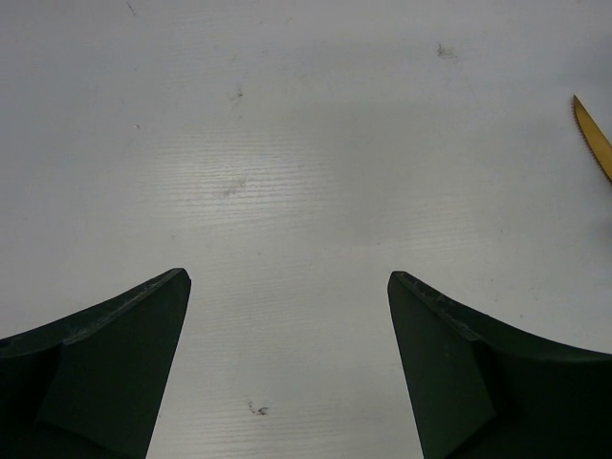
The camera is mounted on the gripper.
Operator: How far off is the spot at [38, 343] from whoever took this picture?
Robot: around 2.9 inches
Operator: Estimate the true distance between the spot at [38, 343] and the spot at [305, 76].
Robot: around 12.4 inches
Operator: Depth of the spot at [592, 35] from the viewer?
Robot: around 13.5 inches
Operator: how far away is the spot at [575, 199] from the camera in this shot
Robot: around 12.8 inches
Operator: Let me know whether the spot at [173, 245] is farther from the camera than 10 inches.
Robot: yes
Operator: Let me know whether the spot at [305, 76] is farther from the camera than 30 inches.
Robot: no
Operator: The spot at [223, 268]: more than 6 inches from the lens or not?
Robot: yes
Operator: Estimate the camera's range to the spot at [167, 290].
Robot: around 5.0 inches
